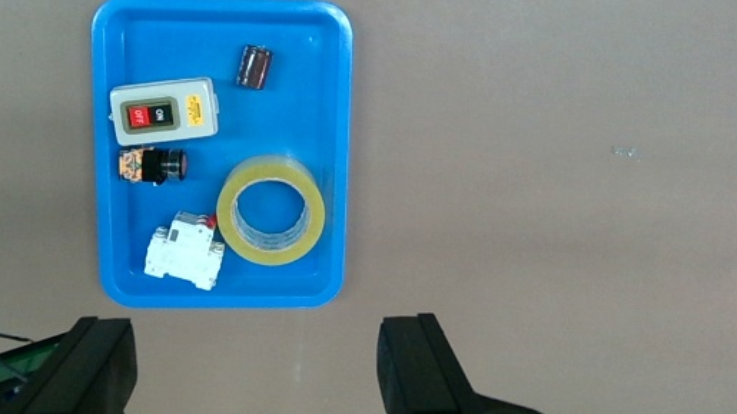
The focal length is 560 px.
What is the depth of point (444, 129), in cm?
61.6
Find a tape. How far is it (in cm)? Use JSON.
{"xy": [256, 245], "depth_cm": 58.5}
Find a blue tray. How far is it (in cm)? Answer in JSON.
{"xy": [149, 37], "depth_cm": 58.1}
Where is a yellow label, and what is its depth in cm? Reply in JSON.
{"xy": [193, 102], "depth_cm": 54.6}
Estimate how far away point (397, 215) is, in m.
0.631
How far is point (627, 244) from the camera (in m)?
0.651
